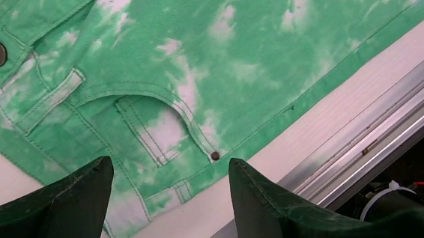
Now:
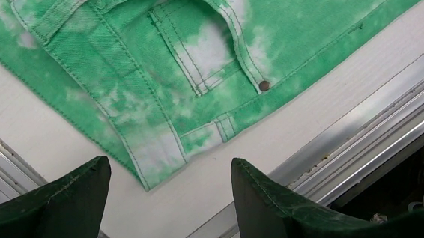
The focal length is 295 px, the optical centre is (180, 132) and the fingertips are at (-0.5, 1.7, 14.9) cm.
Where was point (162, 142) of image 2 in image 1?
[129, 205]
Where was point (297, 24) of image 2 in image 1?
[240, 106]
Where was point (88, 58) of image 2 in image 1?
[62, 143]
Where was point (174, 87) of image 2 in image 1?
[138, 161]
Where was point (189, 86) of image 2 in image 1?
[151, 159]
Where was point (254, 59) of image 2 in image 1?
[206, 135]
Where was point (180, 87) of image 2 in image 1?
[143, 161]
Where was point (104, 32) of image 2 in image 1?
[76, 121]
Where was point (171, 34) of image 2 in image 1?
[134, 120]
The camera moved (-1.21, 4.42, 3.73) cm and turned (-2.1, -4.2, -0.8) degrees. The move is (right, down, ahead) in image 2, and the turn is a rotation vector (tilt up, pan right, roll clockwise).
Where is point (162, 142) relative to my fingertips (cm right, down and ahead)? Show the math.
In image 1: (129, 205)
Lens distortion: small
Corrected for the turn = (129, 205) rotated by (2.1, 4.2, 0.8) degrees = (150, 192)
Parallax in y = 192 - 142 = 50 px
Pixels from centre = 192 - 132 = 60 px
Depth = (focal length * move down - pixels from centre * move ahead) / parallax = (295 * 4.42 - 60 * 3.73) / 50 = (1303.9 - 223.8) / 50 = 1080.1 / 50 = 21.6 cm
Right of the camera = (x - centre x) * depth / focal length = (162 - 180) * 21.6 / 295 = -1.3 cm
Down from the camera = (y - centre y) * depth / focal length = (142 - 132) * 21.6 / 295 = 0.7 cm
Offset = (right, down, depth) - fingertips = (-1.3, 0.7, 21.6) - (-0.5, 1.7, 14.9) = (-0.8, -1.0, 6.7) cm
Between the fingers? no
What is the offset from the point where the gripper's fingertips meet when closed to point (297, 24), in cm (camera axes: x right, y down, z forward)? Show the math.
In image 1: (240, 106)
Lens distortion: small
Corrected for the turn = (240, 106) rotated by (2.1, 4.2, 0.8) degrees = (264, 96)
Parallax in y = 96 - 24 = 72 px
Pixels from centre = 96 - 132 = -36 px
Depth = (focal length * move down - pixels from centre * move ahead) / parallax = (295 * 4.42 - (-36) * 3.73) / 72 = (1303.9 - (-134.28)) / 72 = 1438.18 / 72 = 20.0 cm
Right of the camera ~ 8.0 cm
Down from the camera ~ -7.4 cm
Offset = (right, down, depth) - fingertips = (8.0, -7.4, 20.0) - (-0.5, 1.7, 14.9) = (8.5, -9.1, 5.1) cm
Between the fingers? no
